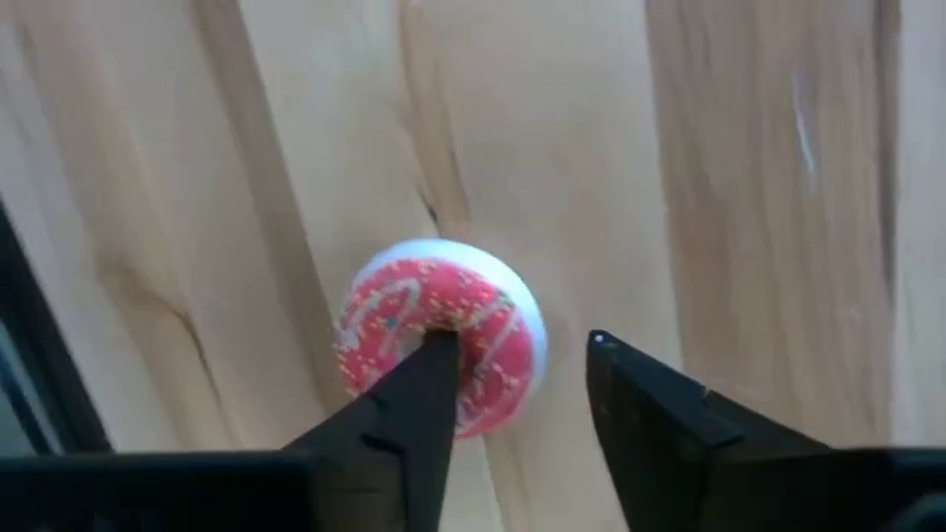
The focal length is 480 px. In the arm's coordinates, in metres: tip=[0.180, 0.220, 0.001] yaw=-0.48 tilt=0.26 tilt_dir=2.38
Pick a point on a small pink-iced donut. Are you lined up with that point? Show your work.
Small pink-iced donut: pixel (432, 285)
Going straight down, the gripper lands at: (527, 349)
Gap right in the image ≈ -0.020 m
Gap up in the image ≈ 0.015 m
Image right, in the arm's axes = (cos(yaw), sin(yaw)) = (cos(-0.48), sin(-0.48)) = (0.887, -0.462)
Image up, in the arm's axes = (-sin(yaw), cos(yaw)) = (0.462, 0.887)
Move = gap right × image right + gap up × image up = -0.020 × (0.887, -0.462) + 0.015 × (0.462, 0.887) = (-0.011, 0.023) m
New position = tip + move = (0.180, 0.220) + (-0.011, 0.023) = (0.169, 0.243) m
Length of the move = √((-0.011)² + 0.023²) = 0.025 m
Lined up (within 0.02 m)? 0.025 ≥ 0.02, so no
